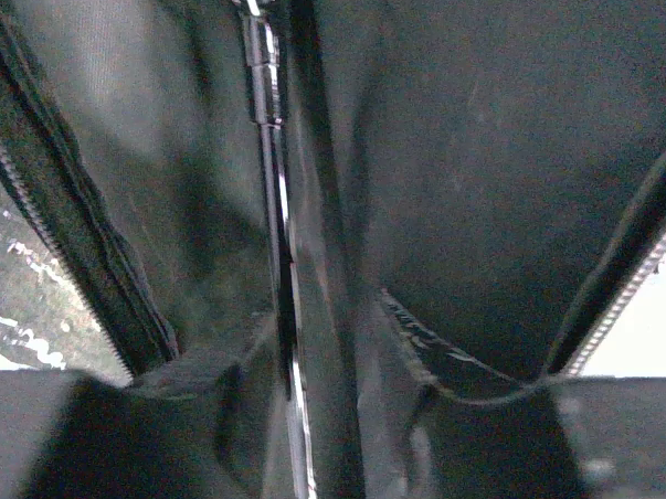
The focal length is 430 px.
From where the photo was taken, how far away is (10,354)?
6.36 inches

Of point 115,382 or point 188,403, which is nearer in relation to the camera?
point 188,403

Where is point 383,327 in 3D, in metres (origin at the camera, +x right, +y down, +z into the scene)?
(0.013, 0.020, 0.110)

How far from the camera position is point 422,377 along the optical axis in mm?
79

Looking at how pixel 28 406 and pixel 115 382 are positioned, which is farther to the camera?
pixel 115 382

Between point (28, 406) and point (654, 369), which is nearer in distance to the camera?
point (28, 406)

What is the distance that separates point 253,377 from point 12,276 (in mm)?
128

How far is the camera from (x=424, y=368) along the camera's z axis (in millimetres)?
84

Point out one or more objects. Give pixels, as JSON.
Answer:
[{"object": "racket shaft", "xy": [276, 200]}]

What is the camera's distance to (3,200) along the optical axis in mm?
148

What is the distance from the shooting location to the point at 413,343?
9.8 cm

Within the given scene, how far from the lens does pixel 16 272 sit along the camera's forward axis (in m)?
0.155

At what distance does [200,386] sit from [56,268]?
122 millimetres

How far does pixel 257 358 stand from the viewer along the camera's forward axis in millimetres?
88

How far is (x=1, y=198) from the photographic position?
0.484 feet

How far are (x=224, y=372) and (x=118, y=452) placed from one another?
0.150 feet

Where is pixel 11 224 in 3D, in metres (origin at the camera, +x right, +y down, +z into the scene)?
(-0.113, -0.009, 0.151)
